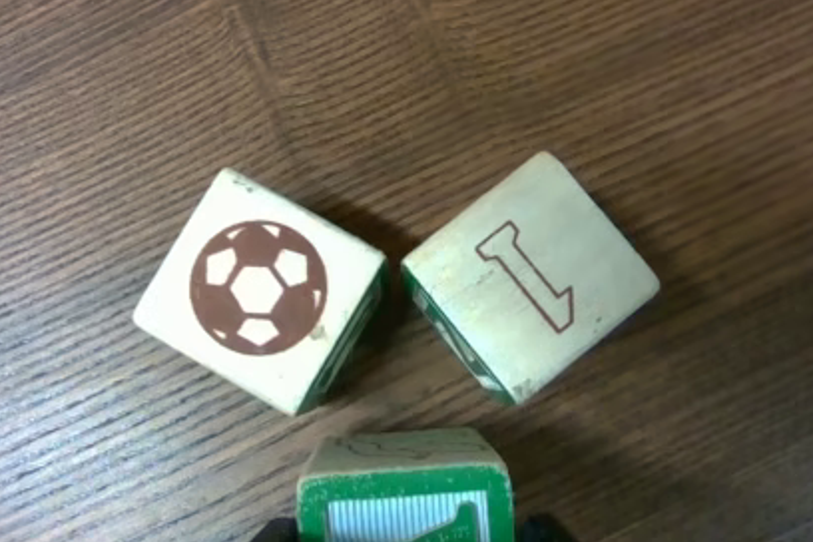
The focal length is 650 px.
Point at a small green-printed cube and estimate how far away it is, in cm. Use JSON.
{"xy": [529, 275], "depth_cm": 10.2}
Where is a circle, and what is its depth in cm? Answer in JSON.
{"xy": [260, 279], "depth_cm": 10.2}
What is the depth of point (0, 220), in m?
0.134
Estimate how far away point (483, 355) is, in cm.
10.1
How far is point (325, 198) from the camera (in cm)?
13.4
